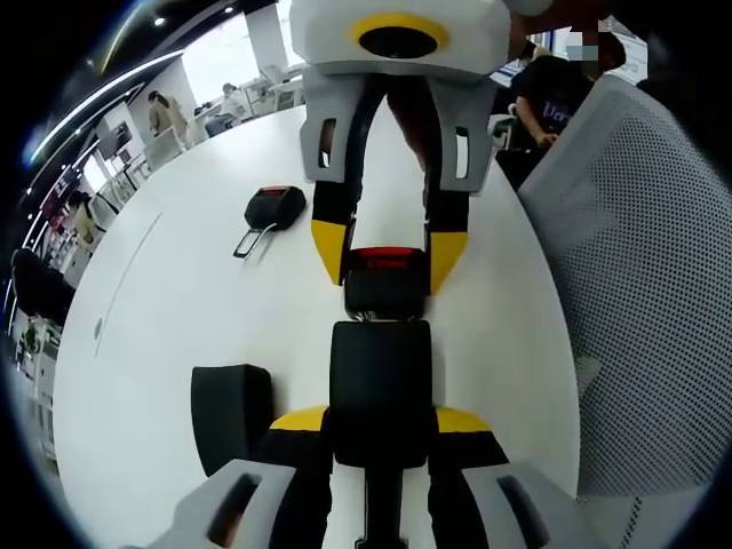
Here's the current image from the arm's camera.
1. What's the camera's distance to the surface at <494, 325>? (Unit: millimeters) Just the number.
152
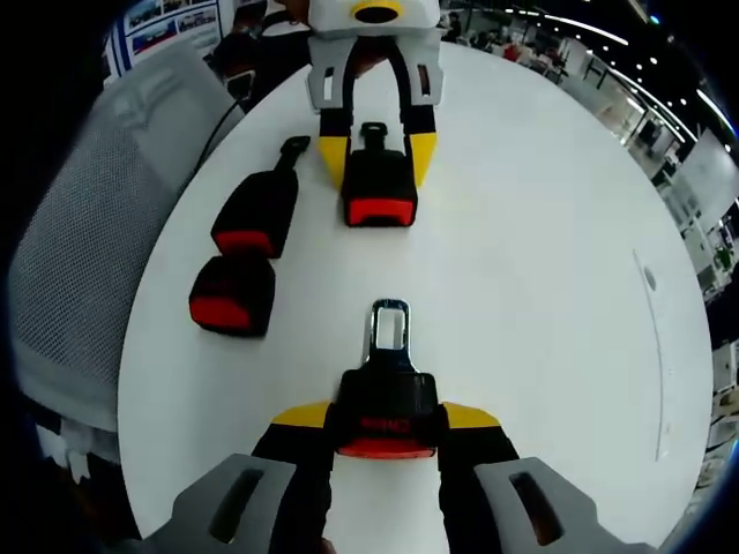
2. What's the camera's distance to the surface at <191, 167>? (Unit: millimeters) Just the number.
222
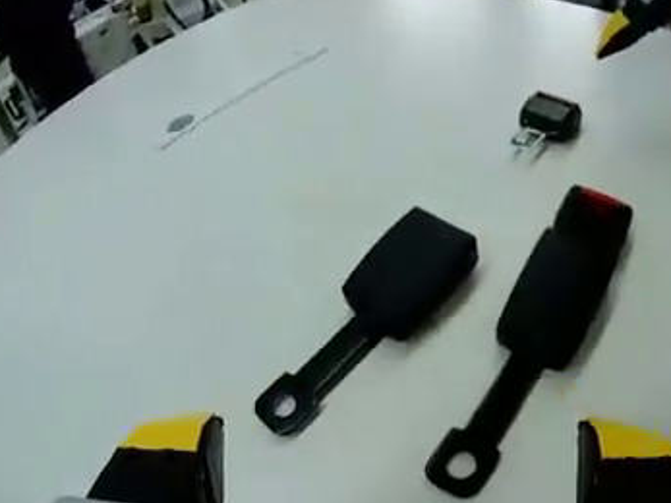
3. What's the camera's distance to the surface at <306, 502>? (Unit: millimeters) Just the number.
182
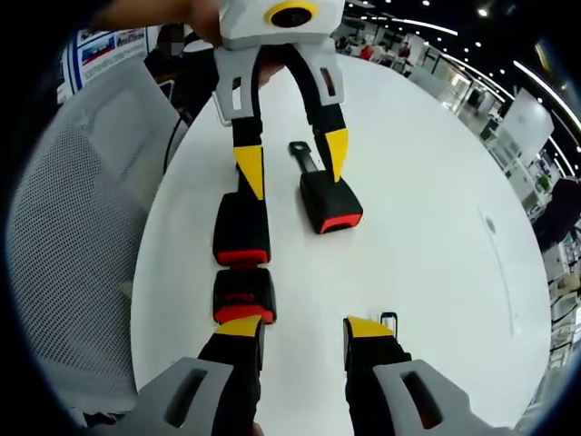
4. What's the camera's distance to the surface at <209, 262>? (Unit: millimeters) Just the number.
179
